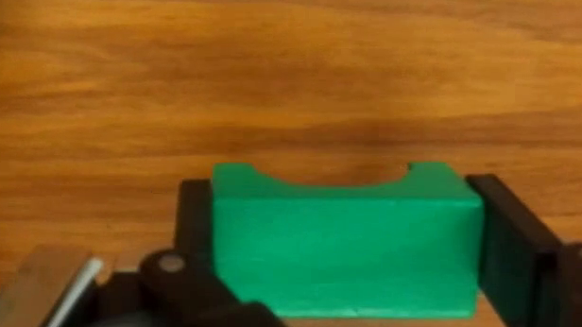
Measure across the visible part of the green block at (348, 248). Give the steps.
Physical span ≈ 3.0 cm
Edge pixels: (348, 187), (348, 317)
Span in pixels = 317 − 187 = 130 px
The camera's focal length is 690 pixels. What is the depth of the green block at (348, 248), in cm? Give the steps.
Distance from the camera = focal length × physical span / span in pixels = 690 × 3.0 / 130 = 15.9 cm
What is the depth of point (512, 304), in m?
0.140
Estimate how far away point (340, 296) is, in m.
0.157
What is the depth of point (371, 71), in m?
0.206
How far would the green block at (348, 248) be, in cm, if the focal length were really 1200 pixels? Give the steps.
Distance from the camera = focal length × physical span / span in pixels = 1200 × 3.0 / 130 = 27.7 cm
